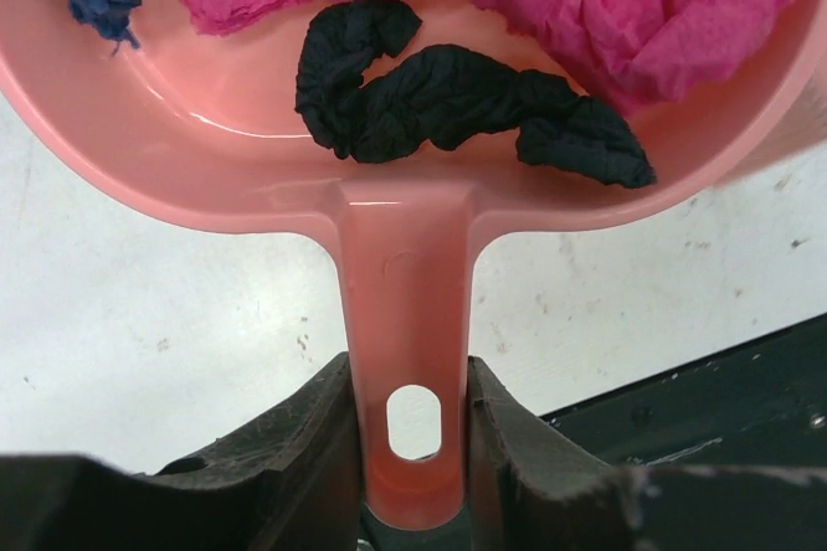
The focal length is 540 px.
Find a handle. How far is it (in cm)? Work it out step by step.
Position in the image: (406, 259)
Opposite edges: (350, 356), (466, 354)
Size in pixels = √((466 - 350)² + (356 - 354)²) = 116 px
True size ≈ 2.4 cm
Depth = focal length · true size / size in pixels = 540 · 2.4 / 116 = 11.2 cm
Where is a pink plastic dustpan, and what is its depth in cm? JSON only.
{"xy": [169, 120], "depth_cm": 11.3}
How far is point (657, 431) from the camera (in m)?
0.38
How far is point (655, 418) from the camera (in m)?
0.37
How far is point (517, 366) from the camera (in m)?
0.35
